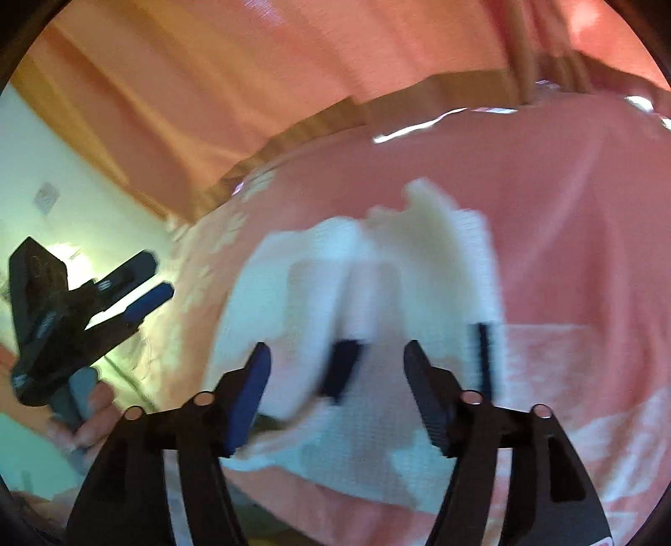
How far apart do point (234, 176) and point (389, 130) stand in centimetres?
40.1

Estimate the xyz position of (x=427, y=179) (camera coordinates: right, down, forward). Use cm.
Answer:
(12.0, -13.4, 30.5)

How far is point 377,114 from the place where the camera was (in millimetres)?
353

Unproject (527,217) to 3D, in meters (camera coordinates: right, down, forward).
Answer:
(0.198, -0.066, 0.207)

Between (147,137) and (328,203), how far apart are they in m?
0.51

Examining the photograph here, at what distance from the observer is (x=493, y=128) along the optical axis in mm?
277

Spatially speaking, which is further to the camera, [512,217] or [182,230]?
[182,230]

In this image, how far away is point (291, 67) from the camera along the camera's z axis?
0.32m

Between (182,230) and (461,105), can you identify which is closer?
(461,105)

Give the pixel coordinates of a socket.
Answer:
(46, 198)

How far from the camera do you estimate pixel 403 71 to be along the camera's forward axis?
0.910 ft

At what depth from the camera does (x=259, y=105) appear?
0.41 meters

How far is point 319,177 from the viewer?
1.445 ft

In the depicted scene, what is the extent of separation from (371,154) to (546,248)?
12.14 inches

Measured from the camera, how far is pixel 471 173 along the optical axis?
26.9 cm

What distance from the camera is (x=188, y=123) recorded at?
0.42m

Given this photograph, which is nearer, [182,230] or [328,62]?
[328,62]

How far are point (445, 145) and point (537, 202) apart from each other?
0.17 metres
